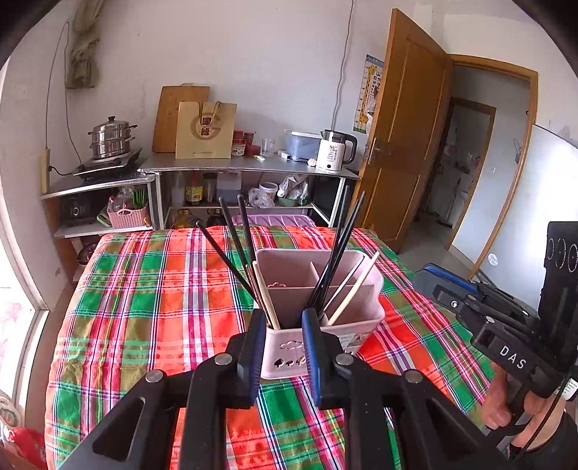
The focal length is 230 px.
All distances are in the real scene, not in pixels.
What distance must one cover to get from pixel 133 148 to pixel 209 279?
1.308 m

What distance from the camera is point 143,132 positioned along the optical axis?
3.713 feet

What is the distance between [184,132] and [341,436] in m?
1.296

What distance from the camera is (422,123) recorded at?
4.278ft

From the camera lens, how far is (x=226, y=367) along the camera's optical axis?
7.0 cm

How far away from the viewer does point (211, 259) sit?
0.446 metres

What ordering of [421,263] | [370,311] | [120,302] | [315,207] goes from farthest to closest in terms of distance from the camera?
[421,263], [315,207], [120,302], [370,311]

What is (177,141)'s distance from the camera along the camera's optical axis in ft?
3.385

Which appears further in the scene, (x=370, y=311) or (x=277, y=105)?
(x=277, y=105)

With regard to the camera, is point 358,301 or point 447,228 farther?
point 447,228

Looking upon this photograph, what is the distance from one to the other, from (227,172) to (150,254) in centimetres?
104.6

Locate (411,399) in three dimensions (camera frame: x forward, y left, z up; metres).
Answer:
(0.050, -0.039, -0.050)

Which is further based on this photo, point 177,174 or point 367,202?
point 367,202

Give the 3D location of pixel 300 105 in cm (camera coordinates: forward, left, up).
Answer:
(141.0, -8.1, 90.0)

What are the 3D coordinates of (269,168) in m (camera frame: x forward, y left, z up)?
(1.117, 0.098, 0.333)

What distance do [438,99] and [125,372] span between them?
6.943 feet

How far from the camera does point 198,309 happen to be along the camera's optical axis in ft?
1.077

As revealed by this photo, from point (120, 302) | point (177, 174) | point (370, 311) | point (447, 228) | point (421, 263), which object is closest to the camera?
point (370, 311)

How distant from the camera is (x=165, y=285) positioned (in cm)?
35.9

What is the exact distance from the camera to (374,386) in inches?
2.29

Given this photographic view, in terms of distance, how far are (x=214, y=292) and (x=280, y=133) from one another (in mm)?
1364

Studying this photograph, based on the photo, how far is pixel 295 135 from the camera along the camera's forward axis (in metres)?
1.299

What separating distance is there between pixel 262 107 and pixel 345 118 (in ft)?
2.087
